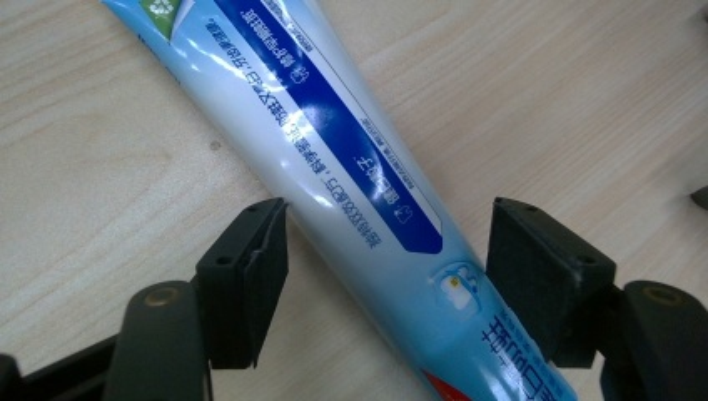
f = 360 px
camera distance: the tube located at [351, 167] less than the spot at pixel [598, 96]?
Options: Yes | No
Yes
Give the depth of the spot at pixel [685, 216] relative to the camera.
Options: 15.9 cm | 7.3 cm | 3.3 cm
15.9 cm
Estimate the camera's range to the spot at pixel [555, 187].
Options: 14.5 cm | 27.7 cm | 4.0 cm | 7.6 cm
14.5 cm
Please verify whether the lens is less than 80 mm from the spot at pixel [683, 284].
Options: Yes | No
No
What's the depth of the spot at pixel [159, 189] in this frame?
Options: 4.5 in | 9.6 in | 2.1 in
4.5 in
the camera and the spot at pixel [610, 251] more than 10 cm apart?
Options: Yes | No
Yes
